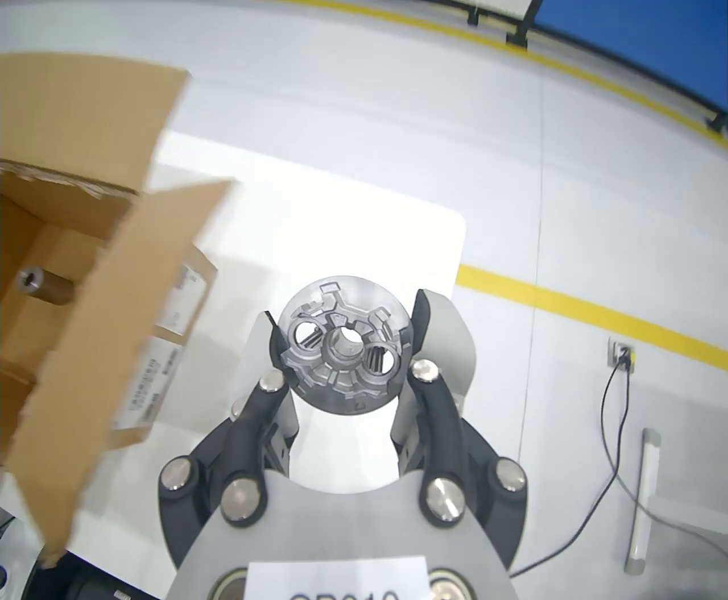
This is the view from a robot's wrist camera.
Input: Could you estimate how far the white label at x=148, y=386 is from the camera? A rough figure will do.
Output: about 29 centimetres
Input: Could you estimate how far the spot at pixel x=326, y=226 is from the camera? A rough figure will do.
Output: about 41 centimetres
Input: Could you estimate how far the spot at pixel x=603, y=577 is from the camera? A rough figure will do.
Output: about 76 centimetres
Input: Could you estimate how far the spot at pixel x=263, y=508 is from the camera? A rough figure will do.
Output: about 6 centimetres
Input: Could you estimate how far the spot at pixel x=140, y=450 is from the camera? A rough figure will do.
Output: about 31 centimetres
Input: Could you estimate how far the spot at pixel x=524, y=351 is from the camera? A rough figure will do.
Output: about 95 centimetres
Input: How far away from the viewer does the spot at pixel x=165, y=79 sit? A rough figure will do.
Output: about 24 centimetres
